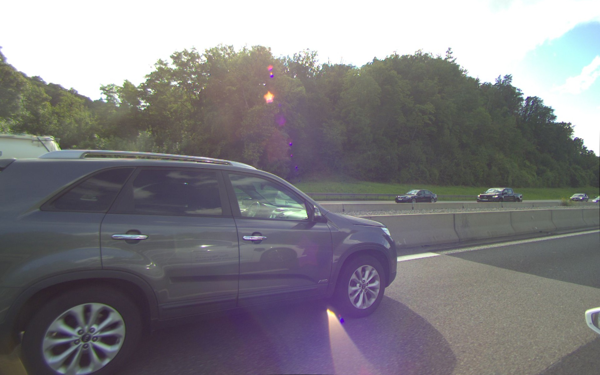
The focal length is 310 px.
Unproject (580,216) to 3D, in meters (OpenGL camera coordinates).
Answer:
(13.66, -1.26, -15.13)

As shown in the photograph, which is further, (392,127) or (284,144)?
(392,127)

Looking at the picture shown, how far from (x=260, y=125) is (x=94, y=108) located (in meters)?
28.8

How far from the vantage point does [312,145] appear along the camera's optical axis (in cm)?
5954

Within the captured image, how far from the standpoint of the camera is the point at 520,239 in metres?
9.56

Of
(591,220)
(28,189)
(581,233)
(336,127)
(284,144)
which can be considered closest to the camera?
(28,189)

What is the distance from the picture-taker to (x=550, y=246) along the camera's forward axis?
845cm

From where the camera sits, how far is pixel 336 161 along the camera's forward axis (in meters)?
60.1

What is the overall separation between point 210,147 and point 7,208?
4341 centimetres

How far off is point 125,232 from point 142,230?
12 cm

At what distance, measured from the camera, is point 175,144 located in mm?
41024

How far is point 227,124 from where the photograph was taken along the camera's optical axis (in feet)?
149

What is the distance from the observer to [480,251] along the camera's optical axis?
764cm

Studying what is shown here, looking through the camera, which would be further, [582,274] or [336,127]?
[336,127]

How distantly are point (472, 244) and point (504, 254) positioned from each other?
124cm

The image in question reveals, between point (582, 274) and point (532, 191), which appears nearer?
point (582, 274)

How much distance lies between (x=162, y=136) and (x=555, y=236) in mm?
46032

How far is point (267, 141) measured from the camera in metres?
45.5

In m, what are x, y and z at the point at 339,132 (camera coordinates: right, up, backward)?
(7.36, 11.01, -61.44)

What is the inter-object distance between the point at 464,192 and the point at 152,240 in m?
63.4

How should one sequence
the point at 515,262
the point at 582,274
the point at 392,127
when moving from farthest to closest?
the point at 392,127
the point at 515,262
the point at 582,274

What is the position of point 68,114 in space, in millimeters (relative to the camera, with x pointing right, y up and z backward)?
(-29827, 9266, -39273)

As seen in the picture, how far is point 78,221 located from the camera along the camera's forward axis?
2.23 m
